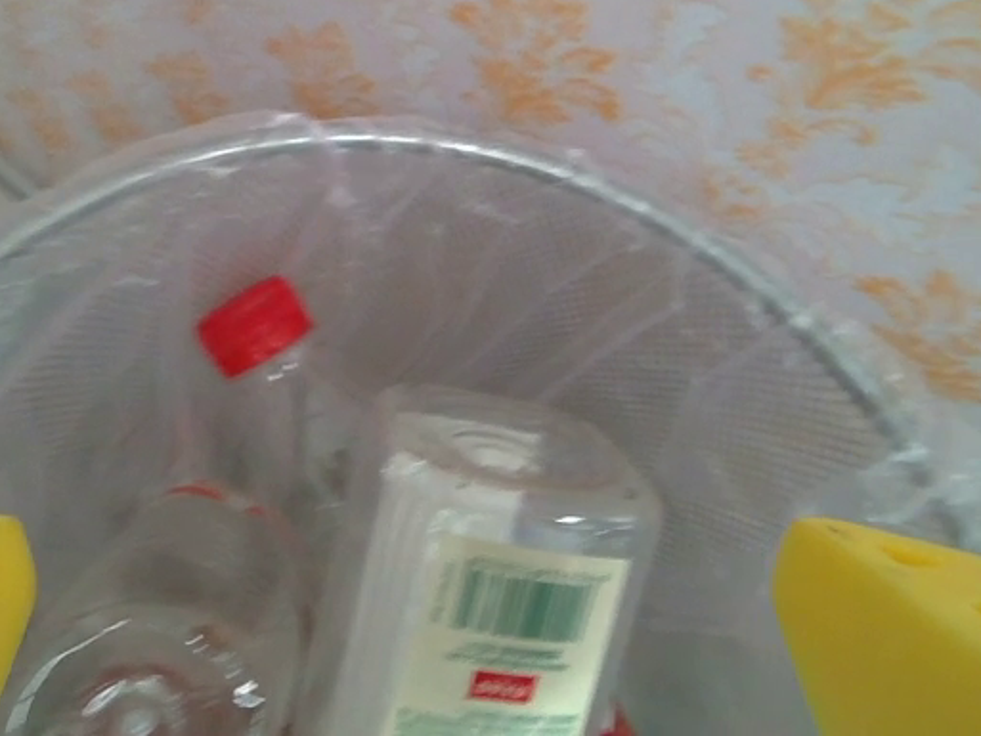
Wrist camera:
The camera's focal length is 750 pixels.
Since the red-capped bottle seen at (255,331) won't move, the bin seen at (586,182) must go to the left in the image to meet it.
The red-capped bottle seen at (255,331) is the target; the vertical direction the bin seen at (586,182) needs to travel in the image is down.
